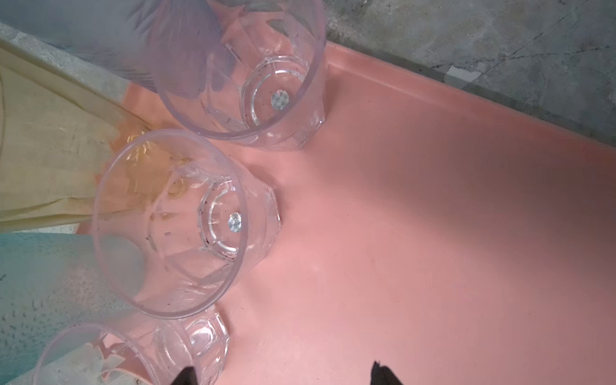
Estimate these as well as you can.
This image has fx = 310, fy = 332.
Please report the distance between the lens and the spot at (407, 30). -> 22.4 cm.
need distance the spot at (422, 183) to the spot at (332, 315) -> Close to 10.3 cm.
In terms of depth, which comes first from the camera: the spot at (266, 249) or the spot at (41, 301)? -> The spot at (41, 301), I think.
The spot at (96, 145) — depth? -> About 15.6 cm from the camera.
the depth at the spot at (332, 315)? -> The spot at (332, 315) sits about 21.7 cm away.
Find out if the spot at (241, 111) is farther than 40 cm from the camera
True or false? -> false
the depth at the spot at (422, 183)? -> Looks like 21.3 cm.
